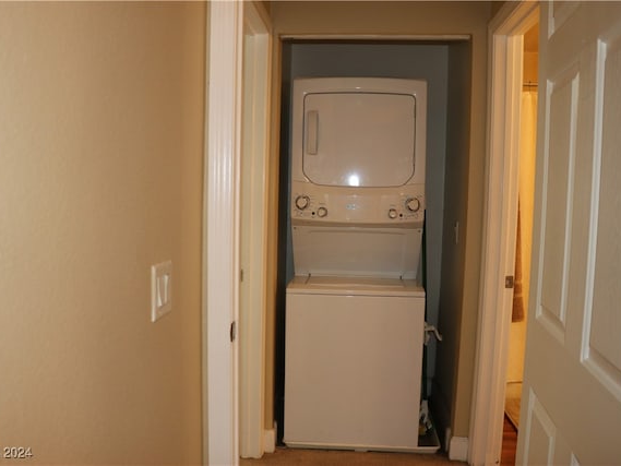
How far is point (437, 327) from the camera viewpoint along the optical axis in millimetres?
2799

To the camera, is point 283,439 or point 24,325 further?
point 283,439

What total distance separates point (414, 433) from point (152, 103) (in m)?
2.00

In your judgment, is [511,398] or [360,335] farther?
[511,398]

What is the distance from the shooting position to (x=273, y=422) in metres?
2.28

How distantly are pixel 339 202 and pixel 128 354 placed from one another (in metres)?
1.57

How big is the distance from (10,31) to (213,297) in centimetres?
74

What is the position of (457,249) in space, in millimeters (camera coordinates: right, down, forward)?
(735, 82, 2229)

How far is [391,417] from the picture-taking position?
7.21ft

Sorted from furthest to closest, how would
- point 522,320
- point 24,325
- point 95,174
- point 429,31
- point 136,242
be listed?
point 522,320, point 429,31, point 136,242, point 95,174, point 24,325

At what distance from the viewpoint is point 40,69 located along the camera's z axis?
1.77 feet

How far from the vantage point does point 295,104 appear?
88.8 inches

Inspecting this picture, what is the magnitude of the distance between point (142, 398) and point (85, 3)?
0.67 meters

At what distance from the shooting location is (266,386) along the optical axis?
2.20 m

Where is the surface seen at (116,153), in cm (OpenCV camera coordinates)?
(-31, -13, 72)

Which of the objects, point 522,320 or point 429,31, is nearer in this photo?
point 429,31

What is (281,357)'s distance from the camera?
2555mm

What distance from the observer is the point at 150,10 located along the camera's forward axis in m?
0.82

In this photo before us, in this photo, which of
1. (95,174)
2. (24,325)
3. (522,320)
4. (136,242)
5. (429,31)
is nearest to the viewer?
(24,325)

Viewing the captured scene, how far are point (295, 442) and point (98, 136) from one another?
2000 mm

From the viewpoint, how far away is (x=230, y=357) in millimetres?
1138

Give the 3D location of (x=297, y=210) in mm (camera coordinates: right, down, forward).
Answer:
(-65, -115, 2258)

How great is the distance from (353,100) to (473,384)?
147 cm
